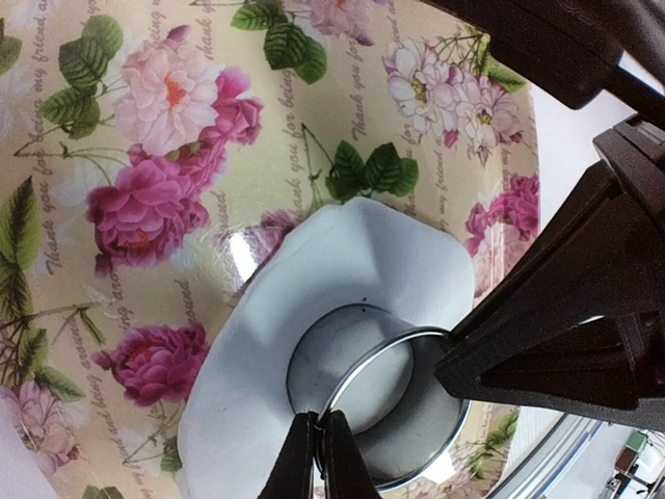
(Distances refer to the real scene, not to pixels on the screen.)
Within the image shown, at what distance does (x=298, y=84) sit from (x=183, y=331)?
72mm

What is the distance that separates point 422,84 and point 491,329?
3.06 inches

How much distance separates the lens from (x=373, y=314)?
10.6cm

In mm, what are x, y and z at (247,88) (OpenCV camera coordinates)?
(-19, -39, 83)

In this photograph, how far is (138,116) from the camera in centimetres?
7.4

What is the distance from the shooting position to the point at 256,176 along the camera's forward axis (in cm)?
8.8

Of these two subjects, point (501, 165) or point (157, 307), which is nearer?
point (157, 307)

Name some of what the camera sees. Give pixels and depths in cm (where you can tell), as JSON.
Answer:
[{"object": "floral mat", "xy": [156, 104], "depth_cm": 7.5}, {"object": "dough", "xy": [343, 260], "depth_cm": 10.3}, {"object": "small metal ring", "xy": [400, 345]}]

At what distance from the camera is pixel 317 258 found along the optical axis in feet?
0.33

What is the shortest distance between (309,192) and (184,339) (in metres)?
0.05

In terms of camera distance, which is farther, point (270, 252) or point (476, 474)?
point (476, 474)

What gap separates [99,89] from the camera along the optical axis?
0.224ft

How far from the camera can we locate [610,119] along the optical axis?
6.78 inches

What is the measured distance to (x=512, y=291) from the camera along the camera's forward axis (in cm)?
9.5

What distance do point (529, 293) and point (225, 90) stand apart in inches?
3.65

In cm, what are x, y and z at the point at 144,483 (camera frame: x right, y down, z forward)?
(-6.0, 8.0, 8.9)

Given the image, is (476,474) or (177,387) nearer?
(177,387)

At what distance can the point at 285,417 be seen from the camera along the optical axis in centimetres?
10.4
